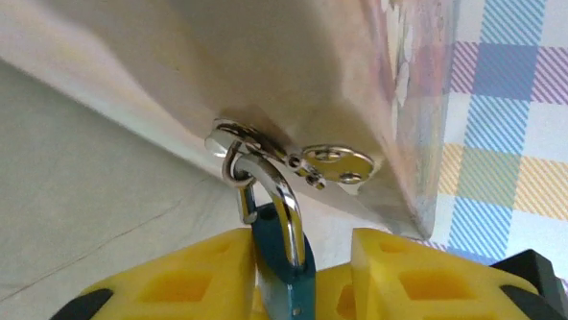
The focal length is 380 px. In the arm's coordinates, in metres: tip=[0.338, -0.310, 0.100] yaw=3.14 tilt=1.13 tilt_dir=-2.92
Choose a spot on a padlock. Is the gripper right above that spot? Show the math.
Padlock: at (284, 257)
Where the gripper would land: (95, 186)
Error right in the image ≈ -0.007 m, after correcting for the viewing angle (in raw pixels, the point is right of the landing spot)
Error up in the image ≈ 0.002 m
Image right, in the arm's axes = (cos(yaw), sin(yaw)) = (cos(3.14), sin(3.14)) = (-1.000, 0.002)
Image up, in the arm's axes = (-sin(yaw), cos(yaw)) = (-0.002, -1.000)
Move = error right × image right + error up × image up = -0.007 × (-1.000, 0.002) + 0.002 × (-0.002, -1.000) = (0.007, -0.002) m
New position = tip + move = (0.338, -0.310) + (0.007, -0.002) = (0.345, -0.312) m
Distance to move = √(0.007² + (-0.002)²) = 0.007 m
Lined up (within 0.02 m)? 0.007 < 0.02, so yes
